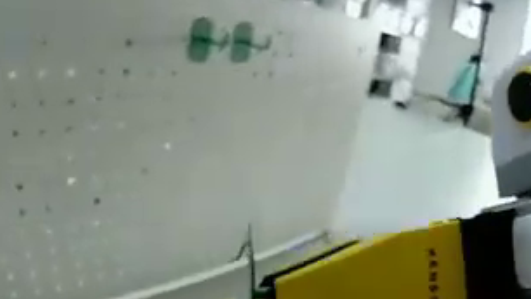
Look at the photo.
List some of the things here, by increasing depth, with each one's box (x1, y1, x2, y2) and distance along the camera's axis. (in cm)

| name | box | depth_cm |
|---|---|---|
| green hook | [187, 17, 231, 63] | 35.7 |
| green hook | [231, 21, 272, 64] | 38.7 |

